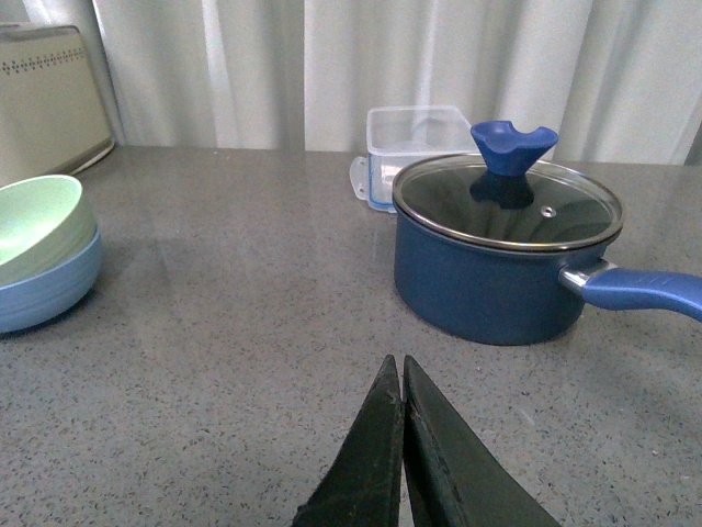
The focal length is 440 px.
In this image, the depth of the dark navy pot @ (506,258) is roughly 27.2 cm.
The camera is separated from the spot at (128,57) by 63.6 cm.
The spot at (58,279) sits 31.1 cm from the camera.
